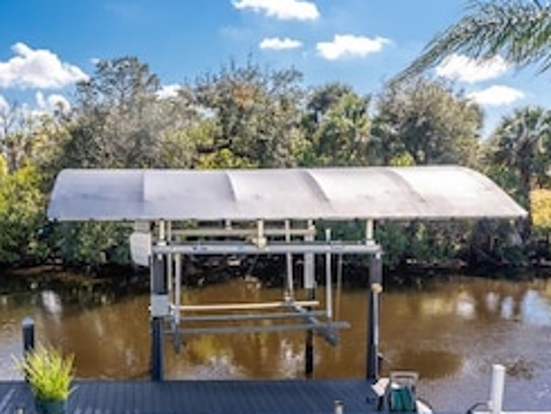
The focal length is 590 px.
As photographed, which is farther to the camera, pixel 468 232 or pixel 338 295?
pixel 468 232

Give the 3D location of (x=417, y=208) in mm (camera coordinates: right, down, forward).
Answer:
(1954, 46, 9338)

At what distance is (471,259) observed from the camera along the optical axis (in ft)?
87.8

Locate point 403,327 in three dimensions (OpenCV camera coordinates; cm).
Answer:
(302, 306, 1568)

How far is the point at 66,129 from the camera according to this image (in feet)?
74.2

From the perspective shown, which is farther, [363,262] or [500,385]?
[363,262]

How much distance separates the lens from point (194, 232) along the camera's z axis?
29.5 feet

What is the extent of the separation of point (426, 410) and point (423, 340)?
6052 millimetres

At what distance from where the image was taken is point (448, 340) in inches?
571

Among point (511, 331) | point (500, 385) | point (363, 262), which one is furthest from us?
point (363, 262)

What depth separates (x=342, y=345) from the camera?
13.4 m

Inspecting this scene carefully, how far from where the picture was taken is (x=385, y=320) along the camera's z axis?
16370 millimetres

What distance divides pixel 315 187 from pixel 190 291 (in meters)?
11.0

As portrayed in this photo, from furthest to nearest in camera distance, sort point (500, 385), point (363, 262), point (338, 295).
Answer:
point (363, 262) > point (338, 295) > point (500, 385)

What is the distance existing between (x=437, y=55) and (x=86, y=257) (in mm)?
16925

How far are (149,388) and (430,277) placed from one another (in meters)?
17.2

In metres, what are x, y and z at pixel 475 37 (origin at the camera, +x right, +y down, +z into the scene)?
(2.17, -1.92, 7.56)

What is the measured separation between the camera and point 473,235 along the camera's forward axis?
2659 centimetres

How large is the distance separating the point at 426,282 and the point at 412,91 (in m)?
7.71

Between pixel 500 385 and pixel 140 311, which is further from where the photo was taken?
pixel 140 311

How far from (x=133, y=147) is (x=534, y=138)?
1668 cm

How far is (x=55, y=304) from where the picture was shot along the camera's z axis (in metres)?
17.2

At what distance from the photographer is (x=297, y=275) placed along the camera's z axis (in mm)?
23345
